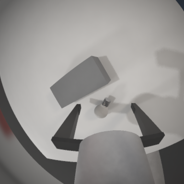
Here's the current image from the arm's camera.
spatial distance the block at (x=80, y=81) to the bulb at (x=102, y=109) ... 5.6 centimetres
spatial distance point (x=117, y=34) to point (x=25, y=22) ... 28.3 centimetres
spatial distance point (x=60, y=42) to point (x=152, y=6) ... 18.6 centimetres
spatial distance point (x=20, y=102) to point (x=69, y=54) ... 28.4 centimetres
range to the block at (x=80, y=81) ... 13.5 centimetres
more remote of point (x=117, y=34) and point (x=69, y=54) ... Point (x=69, y=54)
point (x=182, y=64) distance from lens ... 9.8 centimetres
